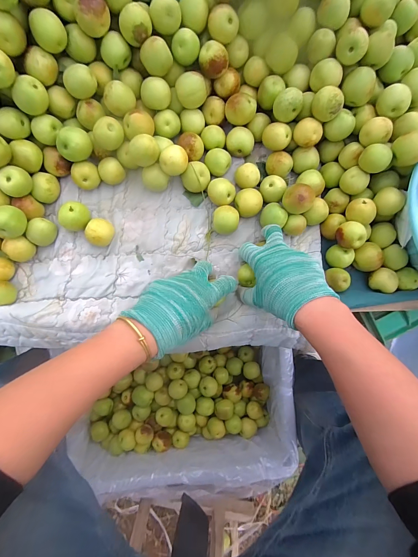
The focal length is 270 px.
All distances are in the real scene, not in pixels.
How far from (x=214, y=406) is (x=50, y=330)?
351 millimetres

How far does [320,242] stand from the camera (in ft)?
1.302

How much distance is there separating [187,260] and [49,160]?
22.3cm

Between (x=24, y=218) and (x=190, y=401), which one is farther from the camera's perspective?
(x=190, y=401)

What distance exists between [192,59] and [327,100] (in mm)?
176

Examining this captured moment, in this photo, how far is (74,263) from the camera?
36.7cm

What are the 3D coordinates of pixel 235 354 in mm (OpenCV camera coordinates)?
(57, 167, 607)

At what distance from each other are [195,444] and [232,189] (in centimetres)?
50.2

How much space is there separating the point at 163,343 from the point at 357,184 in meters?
0.320

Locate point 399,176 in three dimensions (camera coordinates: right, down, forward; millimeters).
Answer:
(263, -140, 378)

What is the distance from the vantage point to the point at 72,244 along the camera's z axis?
368 mm

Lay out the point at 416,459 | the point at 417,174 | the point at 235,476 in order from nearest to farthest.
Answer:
the point at 416,459
the point at 417,174
the point at 235,476

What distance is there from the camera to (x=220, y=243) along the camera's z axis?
1.274 feet

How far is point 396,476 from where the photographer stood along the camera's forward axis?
22.6cm

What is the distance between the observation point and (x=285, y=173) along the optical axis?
38.3 cm

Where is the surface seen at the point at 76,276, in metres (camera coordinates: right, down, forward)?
(-0.177, -0.003, 0.367)

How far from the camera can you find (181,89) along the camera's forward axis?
345 mm

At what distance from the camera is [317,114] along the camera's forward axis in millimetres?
348

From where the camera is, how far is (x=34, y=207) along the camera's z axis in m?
0.359

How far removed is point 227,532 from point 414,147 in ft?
2.803

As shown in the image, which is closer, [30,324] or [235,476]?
[30,324]

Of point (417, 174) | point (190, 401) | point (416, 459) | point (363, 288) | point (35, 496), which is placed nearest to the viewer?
point (416, 459)
